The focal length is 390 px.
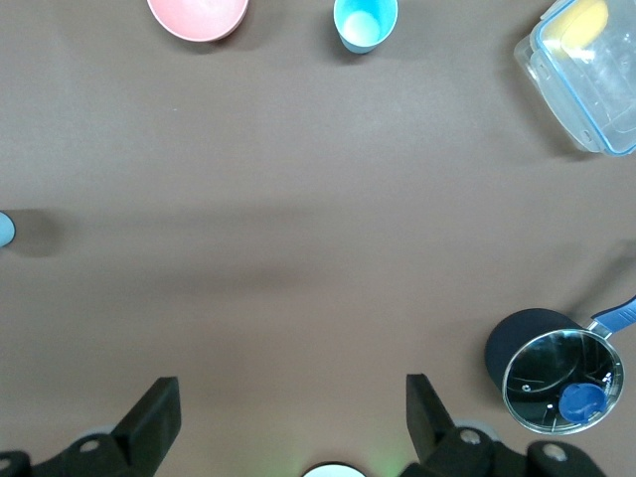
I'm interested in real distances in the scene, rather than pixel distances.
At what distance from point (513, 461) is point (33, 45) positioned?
0.733 meters

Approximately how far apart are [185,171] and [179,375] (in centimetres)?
35.0

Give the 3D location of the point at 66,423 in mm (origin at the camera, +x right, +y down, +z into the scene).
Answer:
(-464, 336, 695)

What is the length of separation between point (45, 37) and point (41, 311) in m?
0.432

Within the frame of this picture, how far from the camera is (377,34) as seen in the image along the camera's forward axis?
523 millimetres

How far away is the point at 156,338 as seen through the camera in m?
0.650

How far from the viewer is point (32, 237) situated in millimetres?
617

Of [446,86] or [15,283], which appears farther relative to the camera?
[15,283]

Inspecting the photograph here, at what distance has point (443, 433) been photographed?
11.2cm

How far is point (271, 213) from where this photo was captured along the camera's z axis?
0.595m

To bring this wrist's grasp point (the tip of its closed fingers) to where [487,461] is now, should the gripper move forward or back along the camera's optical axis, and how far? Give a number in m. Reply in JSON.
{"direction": "back", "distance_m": 0.068}

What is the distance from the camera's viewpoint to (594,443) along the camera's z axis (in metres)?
0.665

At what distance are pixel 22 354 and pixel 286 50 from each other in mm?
677

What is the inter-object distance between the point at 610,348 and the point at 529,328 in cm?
10.9

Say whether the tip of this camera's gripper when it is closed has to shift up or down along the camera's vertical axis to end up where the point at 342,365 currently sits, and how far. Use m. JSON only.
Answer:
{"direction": "down", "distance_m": 0.152}

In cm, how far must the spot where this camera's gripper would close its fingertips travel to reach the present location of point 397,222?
45.6

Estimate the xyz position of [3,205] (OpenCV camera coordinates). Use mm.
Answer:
(-505, -56, 607)

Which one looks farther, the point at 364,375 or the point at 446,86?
the point at 364,375

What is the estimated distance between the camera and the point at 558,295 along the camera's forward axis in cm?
60.8

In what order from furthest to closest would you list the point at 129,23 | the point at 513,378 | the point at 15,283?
the point at 15,283 > the point at 513,378 > the point at 129,23

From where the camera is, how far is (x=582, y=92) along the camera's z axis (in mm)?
508

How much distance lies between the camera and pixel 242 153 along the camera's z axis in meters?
0.576

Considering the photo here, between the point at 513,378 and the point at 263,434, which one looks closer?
the point at 513,378

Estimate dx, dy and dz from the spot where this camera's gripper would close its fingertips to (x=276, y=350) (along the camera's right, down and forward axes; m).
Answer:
(-0.063, 0.126, 0.483)

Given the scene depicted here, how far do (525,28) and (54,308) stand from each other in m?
0.847

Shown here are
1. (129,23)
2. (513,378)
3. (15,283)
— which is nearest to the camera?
(129,23)

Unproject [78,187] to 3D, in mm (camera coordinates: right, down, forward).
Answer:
(-379, -83, 596)
